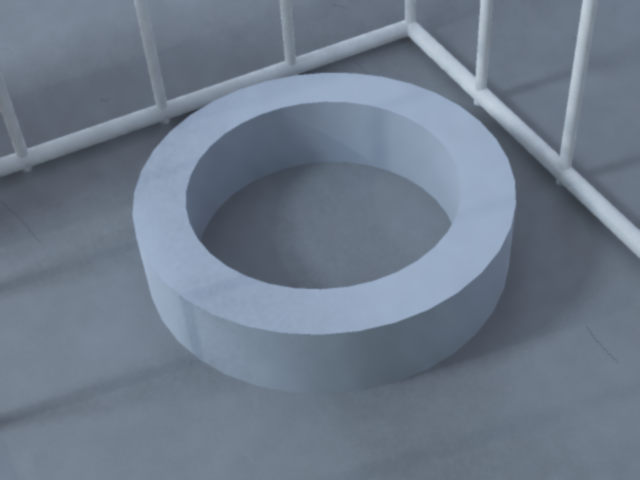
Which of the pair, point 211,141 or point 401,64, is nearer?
point 211,141

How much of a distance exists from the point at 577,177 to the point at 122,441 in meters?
0.152

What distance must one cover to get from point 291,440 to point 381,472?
24 mm

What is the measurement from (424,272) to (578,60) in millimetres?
76

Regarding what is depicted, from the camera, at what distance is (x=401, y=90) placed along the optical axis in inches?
12.20

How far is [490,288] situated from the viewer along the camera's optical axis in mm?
267

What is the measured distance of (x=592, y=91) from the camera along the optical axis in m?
0.343

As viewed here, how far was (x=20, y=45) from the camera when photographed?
381 millimetres

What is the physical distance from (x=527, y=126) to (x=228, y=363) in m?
0.127

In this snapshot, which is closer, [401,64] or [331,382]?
[331,382]

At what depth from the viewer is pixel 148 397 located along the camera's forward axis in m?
0.264

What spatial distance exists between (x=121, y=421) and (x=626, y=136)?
0.594 ft

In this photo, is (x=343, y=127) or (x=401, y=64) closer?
(x=343, y=127)

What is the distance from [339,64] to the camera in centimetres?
36.2

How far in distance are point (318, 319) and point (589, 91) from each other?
149 millimetres

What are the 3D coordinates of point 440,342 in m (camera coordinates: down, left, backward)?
(0.026, -0.031, -0.261)

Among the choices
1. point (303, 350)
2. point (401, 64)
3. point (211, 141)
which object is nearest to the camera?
point (303, 350)

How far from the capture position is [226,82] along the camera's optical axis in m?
0.347

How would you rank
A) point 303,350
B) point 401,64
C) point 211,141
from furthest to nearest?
1. point 401,64
2. point 211,141
3. point 303,350

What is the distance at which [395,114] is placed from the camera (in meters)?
0.303

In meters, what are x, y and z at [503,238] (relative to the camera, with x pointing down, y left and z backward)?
(0.000, -0.047, -0.264)

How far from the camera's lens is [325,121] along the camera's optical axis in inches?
12.34

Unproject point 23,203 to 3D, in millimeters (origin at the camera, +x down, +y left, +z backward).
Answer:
(-11, 93, -319)
